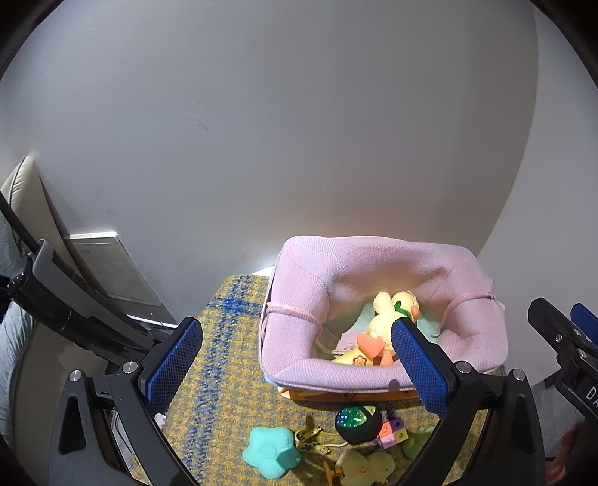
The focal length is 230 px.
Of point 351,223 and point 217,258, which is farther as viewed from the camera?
point 217,258

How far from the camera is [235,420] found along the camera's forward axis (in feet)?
0.86

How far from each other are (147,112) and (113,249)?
42.2 cm

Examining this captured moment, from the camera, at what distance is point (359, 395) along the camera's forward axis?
277 millimetres

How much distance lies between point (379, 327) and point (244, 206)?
0.30 m

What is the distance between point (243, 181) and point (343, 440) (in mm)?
433

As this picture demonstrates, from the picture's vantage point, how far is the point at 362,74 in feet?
0.75

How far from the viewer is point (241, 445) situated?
0.23 metres

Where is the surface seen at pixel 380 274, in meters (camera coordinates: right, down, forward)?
(0.124, 0.031, 0.318)

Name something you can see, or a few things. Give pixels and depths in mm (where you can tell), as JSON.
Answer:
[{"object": "yellow plush duck", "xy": [392, 318]}, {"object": "mat", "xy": [224, 343], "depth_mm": 355}, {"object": "dark ball-like toy", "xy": [357, 424], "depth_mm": 214}, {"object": "pink fabric basket", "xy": [299, 322], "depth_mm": 234}, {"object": "yellow cup", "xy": [355, 357], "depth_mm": 293}, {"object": "leaning panel", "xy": [111, 268], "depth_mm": 571}]

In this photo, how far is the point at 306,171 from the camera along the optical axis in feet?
1.14

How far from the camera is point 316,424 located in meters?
0.26

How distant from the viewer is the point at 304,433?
24.8cm

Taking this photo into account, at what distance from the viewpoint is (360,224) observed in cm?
40.8

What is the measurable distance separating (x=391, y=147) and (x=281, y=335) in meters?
0.30

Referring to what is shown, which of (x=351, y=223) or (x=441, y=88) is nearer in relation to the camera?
(x=441, y=88)

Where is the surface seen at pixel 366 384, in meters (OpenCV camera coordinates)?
(0.065, 0.120, 0.178)

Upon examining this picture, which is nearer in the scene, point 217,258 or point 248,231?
point 248,231
